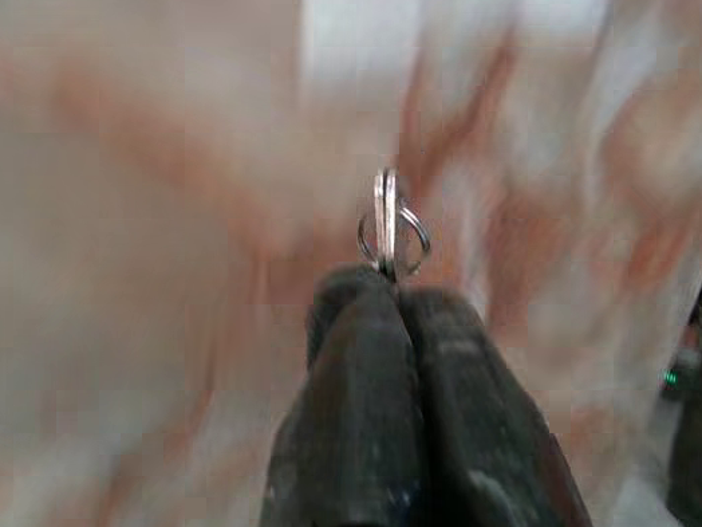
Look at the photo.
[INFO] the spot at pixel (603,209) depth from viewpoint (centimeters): 22
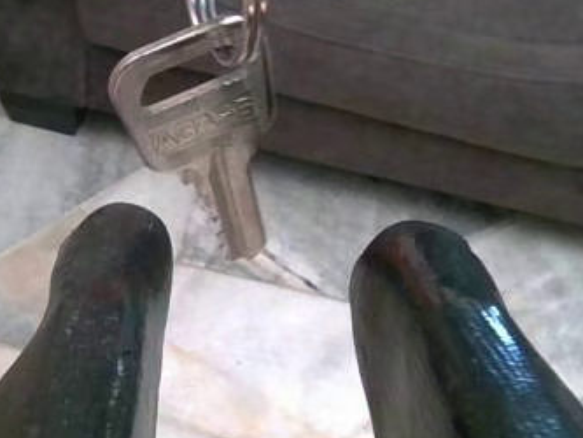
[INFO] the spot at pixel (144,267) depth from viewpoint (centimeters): 9
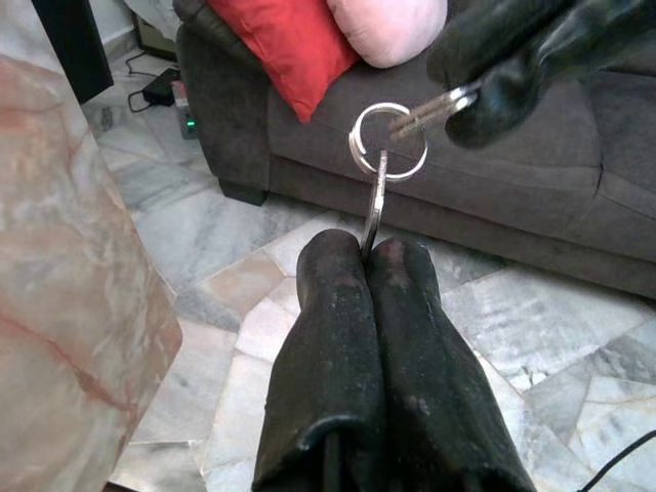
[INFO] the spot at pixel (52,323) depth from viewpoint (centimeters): 36
